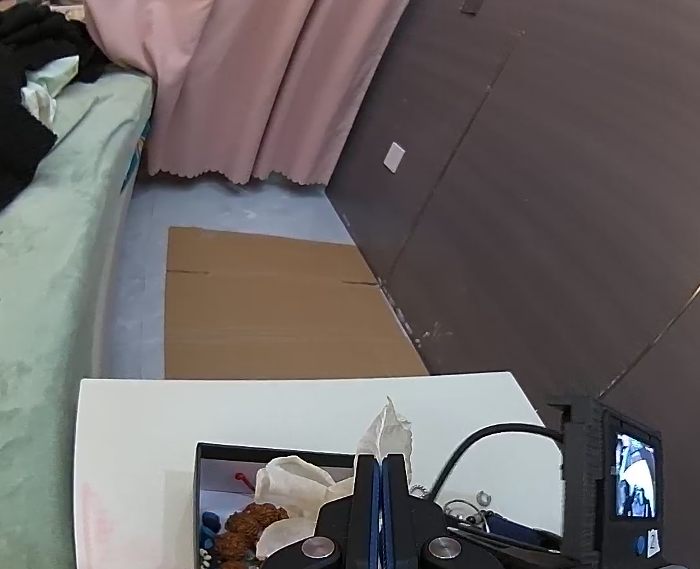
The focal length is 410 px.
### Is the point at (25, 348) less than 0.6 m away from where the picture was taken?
yep

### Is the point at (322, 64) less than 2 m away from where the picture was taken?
yep

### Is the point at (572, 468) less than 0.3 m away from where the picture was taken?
yep

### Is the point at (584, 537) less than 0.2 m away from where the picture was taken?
yep

